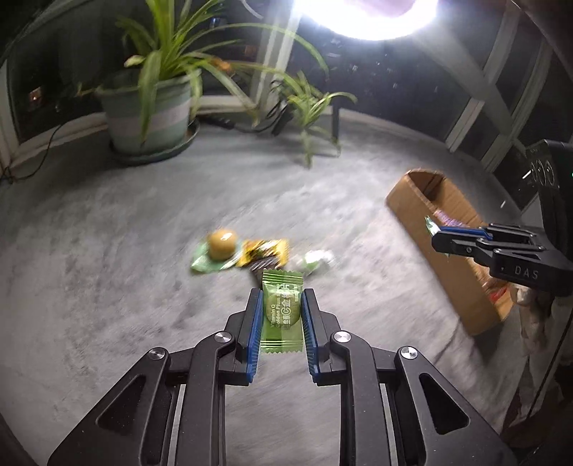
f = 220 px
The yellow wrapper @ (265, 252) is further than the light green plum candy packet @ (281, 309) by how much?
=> Approximately 3.6 inches
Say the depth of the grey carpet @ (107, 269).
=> Approximately 6.4 inches
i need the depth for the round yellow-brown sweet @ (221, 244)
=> Approximately 7.6 inches
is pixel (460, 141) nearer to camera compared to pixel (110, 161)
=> No
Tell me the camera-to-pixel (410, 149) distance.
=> Approximately 21.2 inches
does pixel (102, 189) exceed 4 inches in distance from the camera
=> Yes
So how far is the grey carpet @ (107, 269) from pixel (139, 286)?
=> Approximately 1.7 inches
